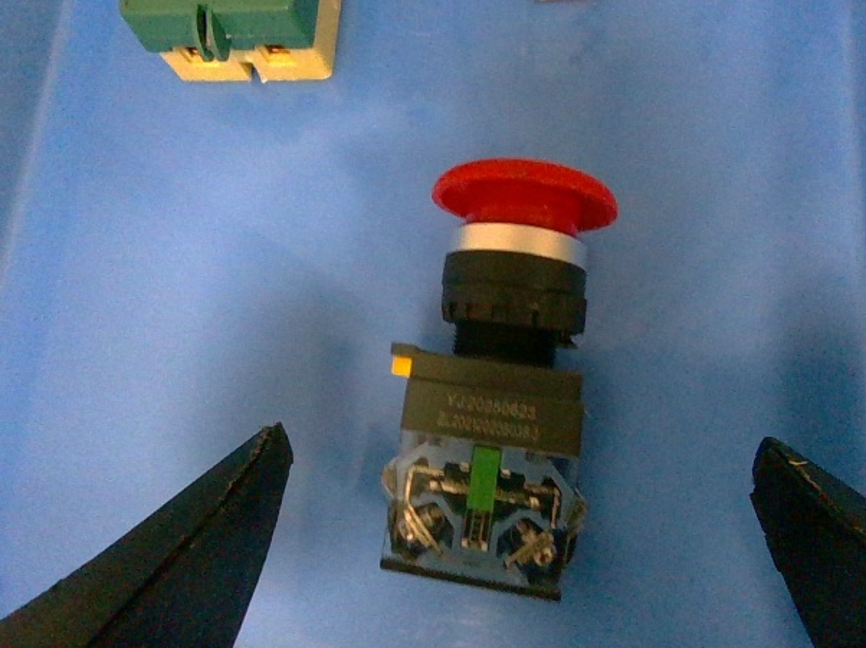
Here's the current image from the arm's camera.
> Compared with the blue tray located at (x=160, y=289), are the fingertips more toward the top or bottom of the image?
Bottom
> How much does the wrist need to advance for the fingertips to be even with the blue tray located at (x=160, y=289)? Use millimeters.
Around 55 millimeters
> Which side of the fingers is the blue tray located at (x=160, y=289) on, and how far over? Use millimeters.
Left by 87 millimeters
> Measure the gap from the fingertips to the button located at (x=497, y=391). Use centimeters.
Around 0.8 centimeters
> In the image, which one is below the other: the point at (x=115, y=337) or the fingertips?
The fingertips
